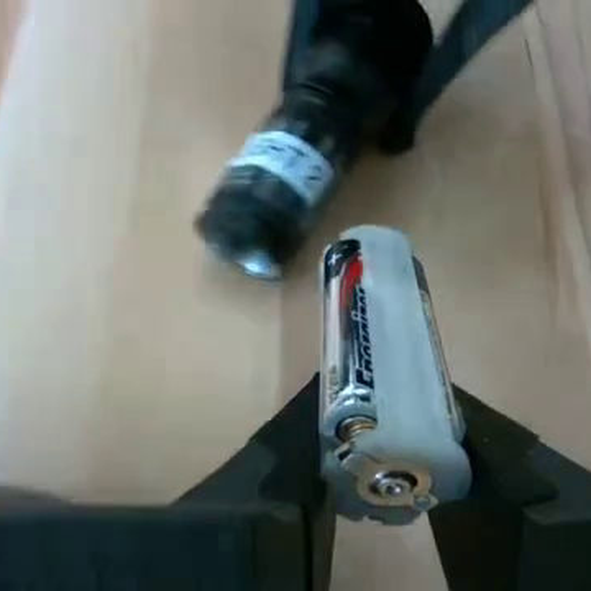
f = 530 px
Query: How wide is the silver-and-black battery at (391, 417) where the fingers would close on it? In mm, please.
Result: 19mm
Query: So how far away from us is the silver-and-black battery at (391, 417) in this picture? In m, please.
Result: 0.069m
